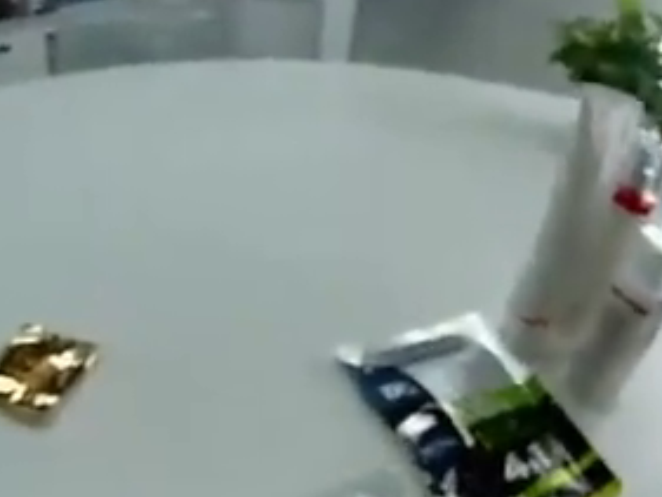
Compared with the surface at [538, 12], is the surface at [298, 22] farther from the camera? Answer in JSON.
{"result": false}

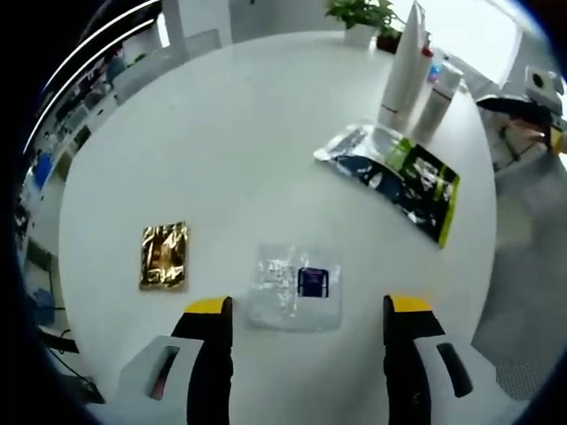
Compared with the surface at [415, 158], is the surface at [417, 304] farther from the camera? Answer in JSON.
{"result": false}

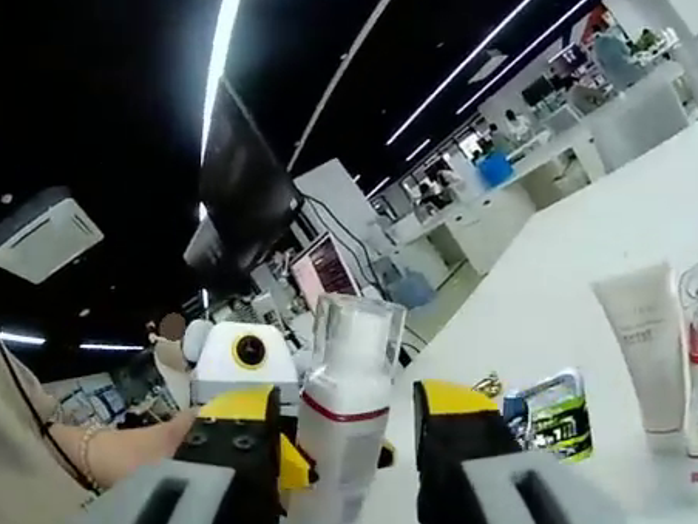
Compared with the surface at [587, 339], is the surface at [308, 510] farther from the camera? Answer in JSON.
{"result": false}

